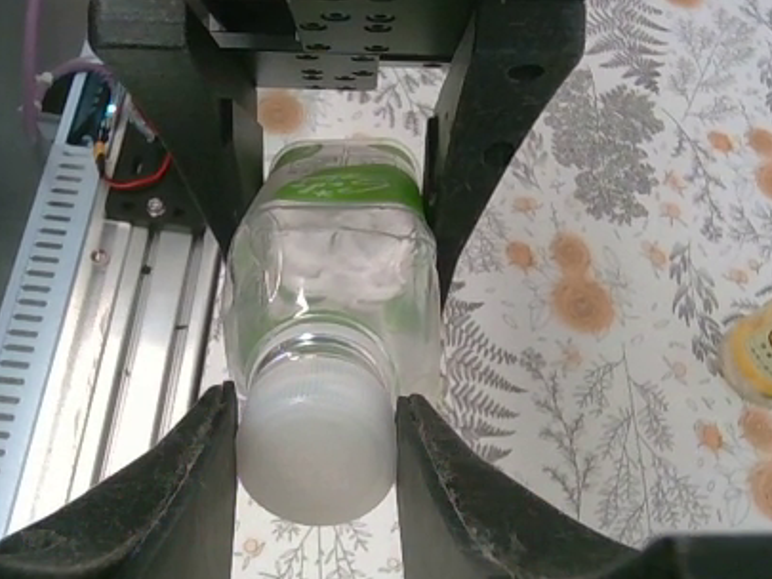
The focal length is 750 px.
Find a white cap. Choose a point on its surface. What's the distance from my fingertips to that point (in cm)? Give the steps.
Where the fingertips would meet: at (320, 409), depth ≈ 14.9 cm
White cap: at (315, 435), depth ≈ 14.1 cm
Forward = object depth - fingertip depth = 14.1 - 14.9 = -0.8 cm
Right of the fingertips ≈ -0.1 cm
Down from the fingertips ≈ 0.4 cm
Distance = √(forward² + right² + down²) = √((-0.8)² + (-0.1)² + 0.4²) = 0.9 cm
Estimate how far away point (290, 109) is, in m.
0.58
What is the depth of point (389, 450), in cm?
14.6
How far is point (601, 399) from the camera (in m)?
0.50
